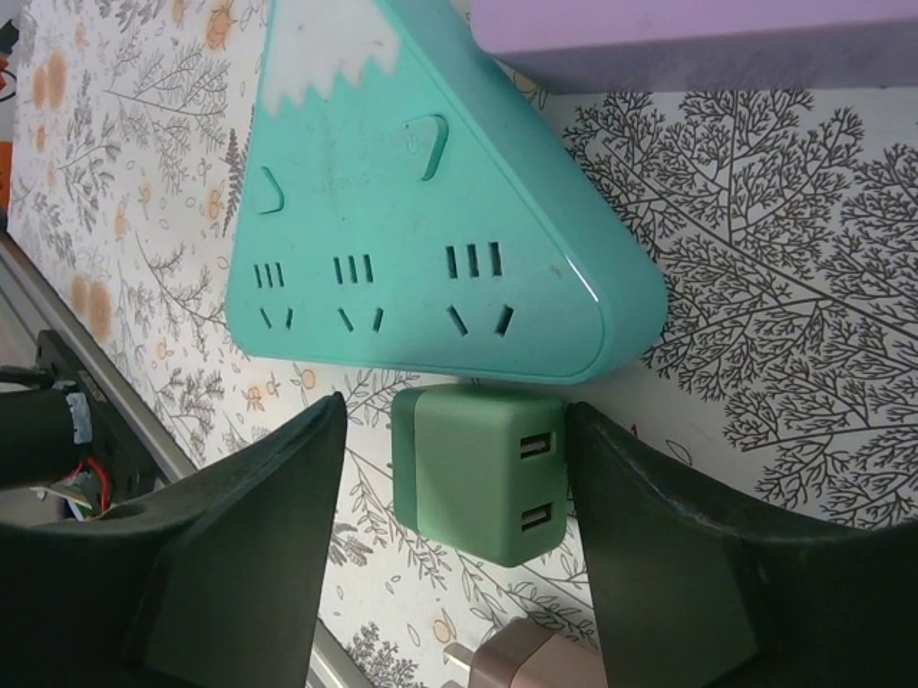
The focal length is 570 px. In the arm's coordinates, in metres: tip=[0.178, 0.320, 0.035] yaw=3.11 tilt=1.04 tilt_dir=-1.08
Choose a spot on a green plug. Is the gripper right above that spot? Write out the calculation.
Green plug: at (474, 480)
Spot straight below the gripper: (455, 414)
Offset right in the image ≈ 0.009 m
Offset up in the image ≈ -0.015 m
Image right, in the arm's axes = (cos(yaw), sin(yaw)) = (cos(3.11), sin(3.11)) = (-1.000, 0.032)
Image up, in the arm's axes = (-sin(yaw), cos(yaw)) = (-0.032, -1.000)
Move = offset right × image right + offset up × image up = 0.009 × (-1.000, 0.032) + (-0.015) × (-0.032, -1.000) = (-0.009, 0.015) m
New position = tip + move = (0.178, 0.320) + (-0.009, 0.015) = (0.169, 0.335) m
Length of the move = √((-0.009)² + 0.015²) = 0.017 m
Lined up (within 0.02 m)? 0.017 < 0.02, so yes
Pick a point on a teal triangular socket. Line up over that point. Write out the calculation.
Teal triangular socket: at (416, 187)
Spot straight below the gripper: (455, 414)
Offset right in the image ≈ 0.002 m
Offset up in the image ≈ 0.057 m
Image right, in the arm's axes = (cos(yaw), sin(yaw)) = (cos(3.11), sin(3.11)) = (-1.000, 0.032)
Image up, in the arm's axes = (-sin(yaw), cos(yaw)) = (-0.032, -1.000)
Move = offset right × image right + offset up × image up = 0.002 × (-1.000, 0.032) + 0.057 × (-0.032, -1.000) = (-0.004, -0.057) m
New position = tip + move = (0.178, 0.320) + (-0.004, -0.057) = (0.174, 0.263) m
Length of the move = √((-0.004)² + (-0.057)²) = 0.057 m
Lined up already (within 0.02 m)? 0.057 ≥ 0.02, so no
